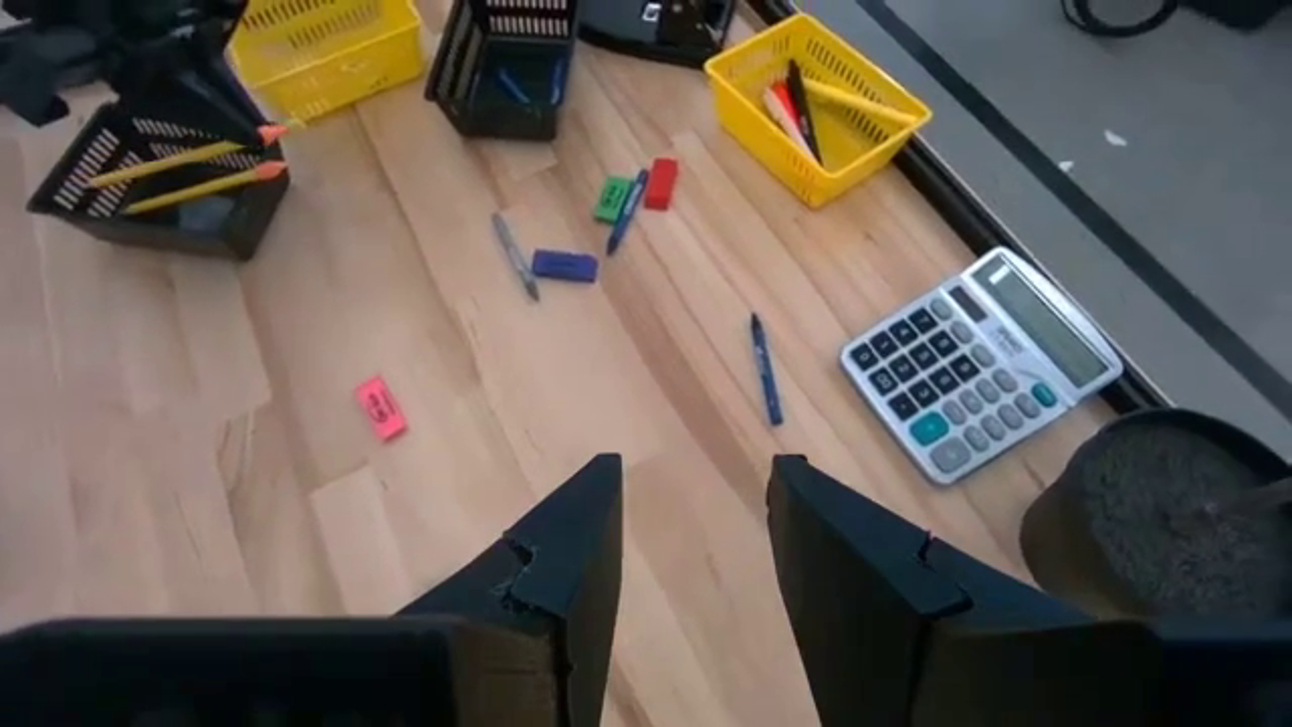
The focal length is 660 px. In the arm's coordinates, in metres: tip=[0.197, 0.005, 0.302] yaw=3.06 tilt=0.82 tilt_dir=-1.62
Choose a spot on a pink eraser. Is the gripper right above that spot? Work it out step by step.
Pink eraser: at (374, 394)
Going straight down, the gripper lands at: (676, 633)
Gap right in the image ~ -0.210 m
Gap up in the image ~ 0.156 m
Image right, in the arm's axes = (cos(yaw), sin(yaw)) = (cos(3.06), sin(3.06)) = (-0.997, 0.082)
Image up, in the arm's axes = (-sin(yaw), cos(yaw)) = (-0.082, -0.997)
Move = gap right * image right + gap up * image up = -0.210 * (-0.997, 0.082) + 0.156 * (-0.082, -0.997) = (0.197, -0.173) m
Target = tip + move = (0.197, 0.005) + (0.197, -0.173) = (0.394, -0.168) m
Distance to move = sqrt(0.197**2 + (-0.173)**2) = 0.262 m
Lined up (within 0.02 m)? 0.262 >= 0.02, so no
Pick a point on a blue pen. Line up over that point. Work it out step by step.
Blue pen: at (756, 324)
Going straight down, the gripper lands at: (676, 633)
Gap right in the image ~ 0.063 m
Gap up in the image ~ 0.213 m
Image right, in the arm's axes = (cos(yaw), sin(yaw)) = (cos(3.06), sin(3.06)) = (-0.997, 0.082)
Image up, in the arm's axes = (-sin(yaw), cos(yaw)) = (-0.082, -0.997)
Move = gap right * image right + gap up * image up = 0.063 * (-0.997, 0.082) + 0.213 * (-0.082, -0.997) = (-0.080, -0.207) m
Target = tip + move = (0.197, 0.005) + (-0.080, -0.207) = (0.117, -0.202) m
Distance to move = sqrt((-0.080)**2 + (-0.207)**2) = 0.222 m
Lined up before the move (within 0.02 m)? 0.222 >= 0.02, so no
